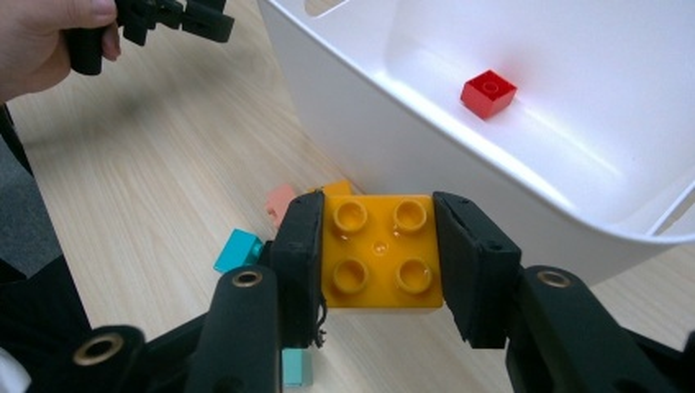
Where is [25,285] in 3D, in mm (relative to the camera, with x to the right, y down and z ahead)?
(-333, 93, 367)

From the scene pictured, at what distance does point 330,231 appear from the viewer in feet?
0.334

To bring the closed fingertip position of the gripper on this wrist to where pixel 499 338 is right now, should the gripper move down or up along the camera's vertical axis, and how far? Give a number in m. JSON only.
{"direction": "down", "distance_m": 0.024}

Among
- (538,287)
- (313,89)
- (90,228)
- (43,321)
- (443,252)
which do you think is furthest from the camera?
(43,321)

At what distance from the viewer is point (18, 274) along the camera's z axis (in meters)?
0.455

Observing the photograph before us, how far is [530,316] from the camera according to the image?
0.209 ft

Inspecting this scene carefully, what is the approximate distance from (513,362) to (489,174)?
0.238 ft

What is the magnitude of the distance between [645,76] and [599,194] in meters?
0.085

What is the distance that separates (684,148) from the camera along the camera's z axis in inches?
8.57

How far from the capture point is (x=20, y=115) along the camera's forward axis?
38.6cm

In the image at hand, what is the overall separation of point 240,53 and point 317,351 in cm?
32.8

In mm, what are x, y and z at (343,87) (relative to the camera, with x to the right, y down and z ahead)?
(-2, -54, 177)

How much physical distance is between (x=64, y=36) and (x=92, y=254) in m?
0.185

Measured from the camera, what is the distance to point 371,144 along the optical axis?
0.654 ft

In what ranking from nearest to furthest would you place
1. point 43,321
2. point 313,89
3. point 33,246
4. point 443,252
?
point 443,252
point 313,89
point 43,321
point 33,246

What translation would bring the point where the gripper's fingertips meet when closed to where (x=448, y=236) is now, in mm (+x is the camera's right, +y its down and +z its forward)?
(16, 4, -24)

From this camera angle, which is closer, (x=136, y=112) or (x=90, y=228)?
(x=90, y=228)

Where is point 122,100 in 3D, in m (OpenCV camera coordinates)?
(-0.243, -0.103, 0.382)

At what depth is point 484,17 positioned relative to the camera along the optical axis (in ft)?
0.964

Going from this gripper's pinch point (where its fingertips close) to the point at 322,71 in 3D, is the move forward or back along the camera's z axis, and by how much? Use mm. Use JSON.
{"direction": "forward", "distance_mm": 74}

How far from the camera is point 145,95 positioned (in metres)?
0.383

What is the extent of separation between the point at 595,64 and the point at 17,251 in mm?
1428

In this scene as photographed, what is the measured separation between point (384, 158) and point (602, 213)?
0.180 m

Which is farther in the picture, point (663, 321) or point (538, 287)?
point (663, 321)

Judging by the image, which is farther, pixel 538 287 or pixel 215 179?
pixel 215 179

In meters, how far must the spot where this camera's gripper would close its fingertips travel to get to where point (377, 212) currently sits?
0.009

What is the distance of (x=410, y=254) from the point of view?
0.318ft
